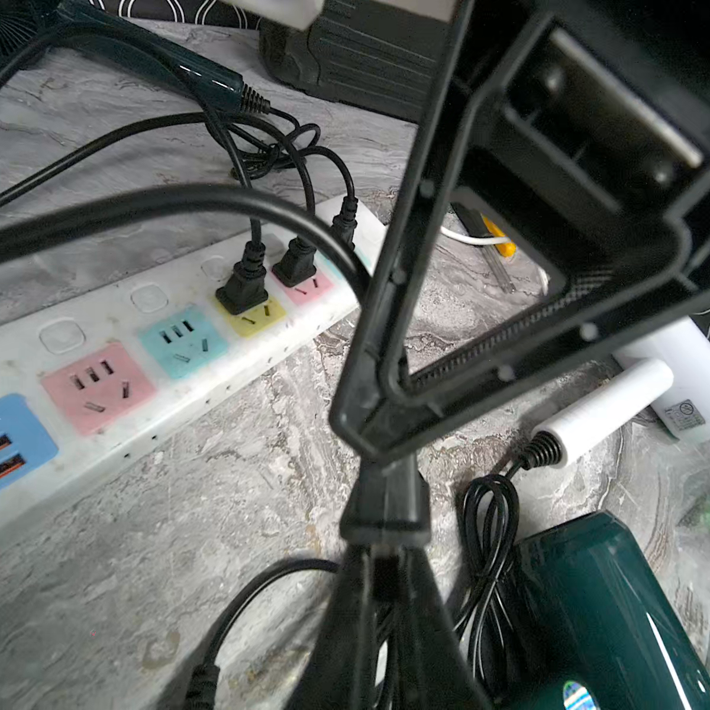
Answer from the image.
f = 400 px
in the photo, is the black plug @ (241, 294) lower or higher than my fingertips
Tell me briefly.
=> The black plug @ (241, 294) is higher in the photo.
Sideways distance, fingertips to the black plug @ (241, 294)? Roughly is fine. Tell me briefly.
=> I'd say 3 inches left.
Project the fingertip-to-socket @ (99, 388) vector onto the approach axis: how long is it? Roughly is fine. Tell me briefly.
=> It's 4 inches.
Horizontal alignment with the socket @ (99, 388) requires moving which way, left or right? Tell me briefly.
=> left
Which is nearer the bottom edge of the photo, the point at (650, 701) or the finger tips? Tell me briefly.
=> The point at (650, 701) is closer to the bottom edge than the finger tips.
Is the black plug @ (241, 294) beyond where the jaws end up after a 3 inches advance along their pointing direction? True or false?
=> true
